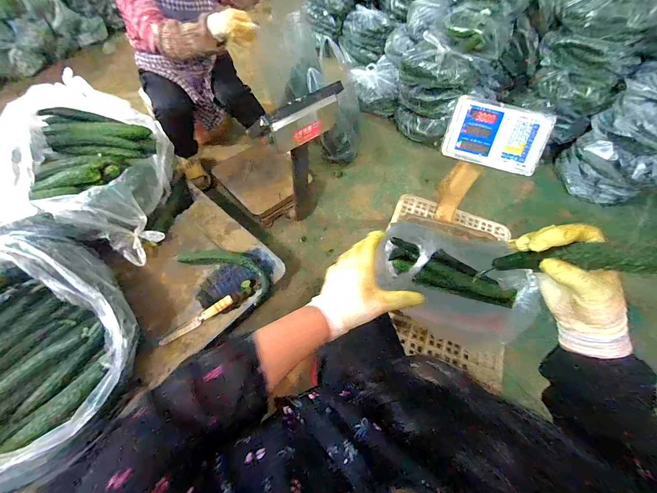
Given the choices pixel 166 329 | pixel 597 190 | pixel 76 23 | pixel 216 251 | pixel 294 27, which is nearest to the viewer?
pixel 166 329

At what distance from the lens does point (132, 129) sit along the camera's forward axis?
921 millimetres

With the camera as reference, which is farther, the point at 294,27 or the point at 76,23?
the point at 76,23

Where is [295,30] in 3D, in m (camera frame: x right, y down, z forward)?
(-0.126, -0.817, 1.105)

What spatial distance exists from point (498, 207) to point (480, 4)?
33.30 inches

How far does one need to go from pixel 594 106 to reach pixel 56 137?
2018mm

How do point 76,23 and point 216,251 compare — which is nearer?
point 216,251

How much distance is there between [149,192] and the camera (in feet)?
2.795

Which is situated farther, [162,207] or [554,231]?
[162,207]

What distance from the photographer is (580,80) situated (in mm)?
1278

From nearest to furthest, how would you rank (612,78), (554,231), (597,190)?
(554,231) → (612,78) → (597,190)

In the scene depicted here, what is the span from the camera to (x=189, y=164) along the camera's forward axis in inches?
51.15

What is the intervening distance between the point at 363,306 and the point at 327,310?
0.046m

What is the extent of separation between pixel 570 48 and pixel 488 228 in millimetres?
940

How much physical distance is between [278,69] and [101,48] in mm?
1597

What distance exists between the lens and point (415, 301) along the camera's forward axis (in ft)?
1.242

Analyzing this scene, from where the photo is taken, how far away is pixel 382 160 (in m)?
1.432

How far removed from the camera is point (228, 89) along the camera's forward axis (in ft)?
3.905

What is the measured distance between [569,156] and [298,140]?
55.00 inches

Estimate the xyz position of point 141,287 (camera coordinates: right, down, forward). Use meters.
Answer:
(-0.521, 0.115, 0.811)

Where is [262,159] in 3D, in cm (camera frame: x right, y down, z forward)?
(-29.4, -38.8, 130.3)

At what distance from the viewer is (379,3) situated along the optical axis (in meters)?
1.889

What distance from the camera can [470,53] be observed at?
4.189 ft
